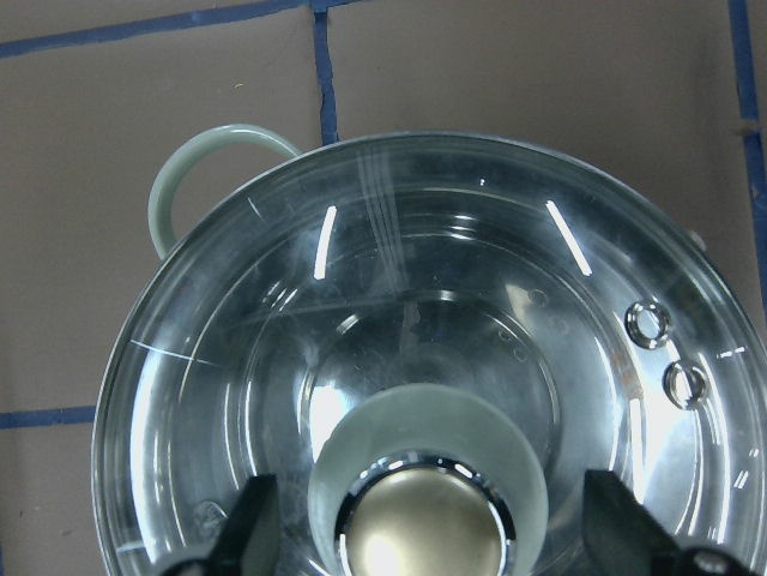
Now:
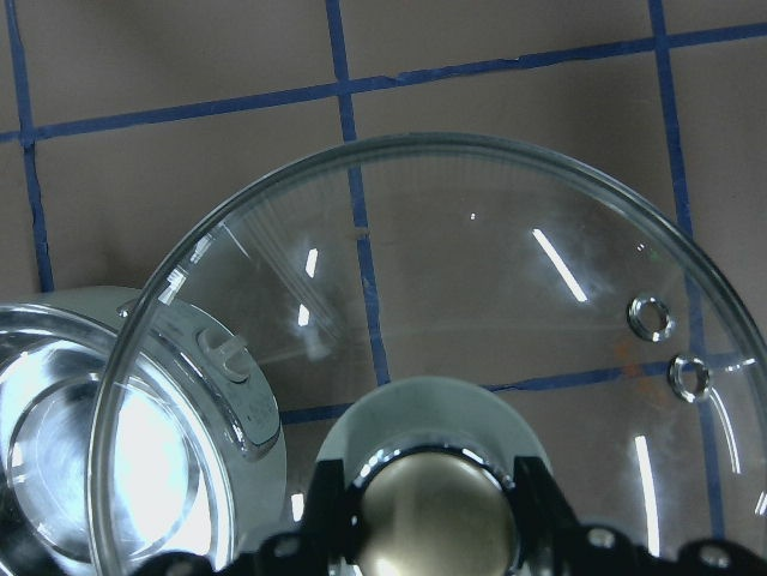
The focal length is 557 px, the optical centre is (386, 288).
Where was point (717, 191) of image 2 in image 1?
out of view
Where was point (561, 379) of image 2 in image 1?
out of view
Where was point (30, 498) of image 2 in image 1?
hidden
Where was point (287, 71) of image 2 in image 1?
out of view
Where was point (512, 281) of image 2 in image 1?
out of view
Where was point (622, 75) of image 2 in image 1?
out of view
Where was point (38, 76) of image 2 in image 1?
out of view
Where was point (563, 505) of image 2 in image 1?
on the gripper
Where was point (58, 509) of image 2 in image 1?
hidden
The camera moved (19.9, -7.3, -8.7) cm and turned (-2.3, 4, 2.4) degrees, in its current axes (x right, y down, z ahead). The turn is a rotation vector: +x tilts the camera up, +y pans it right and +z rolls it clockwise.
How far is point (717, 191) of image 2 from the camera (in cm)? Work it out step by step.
Match in image 1: out of view, so can't triangulate
Estimated depth ≈ 41.1 cm
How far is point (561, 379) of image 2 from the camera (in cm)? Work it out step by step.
Match in image 1: out of view, so can't triangulate
Estimated depth ≈ 41.1 cm
